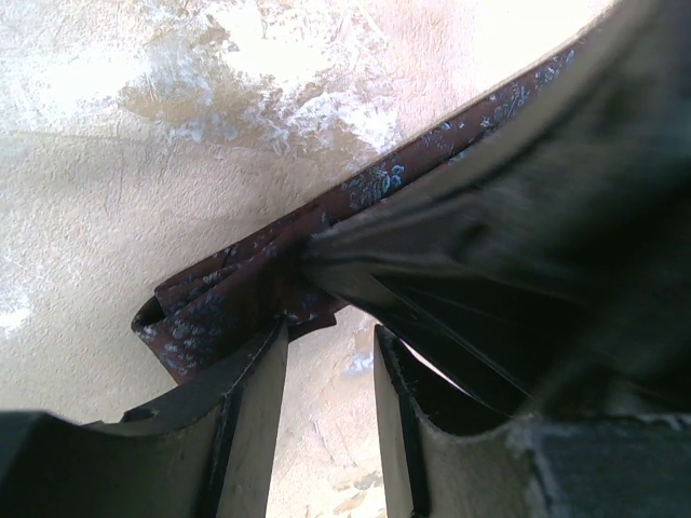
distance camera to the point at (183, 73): 128 mm
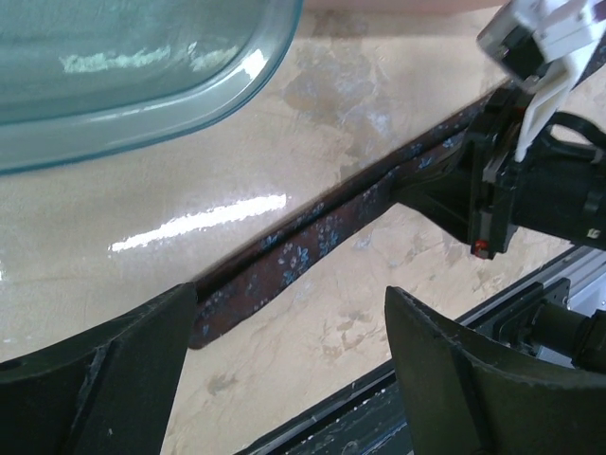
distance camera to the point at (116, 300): 219 mm
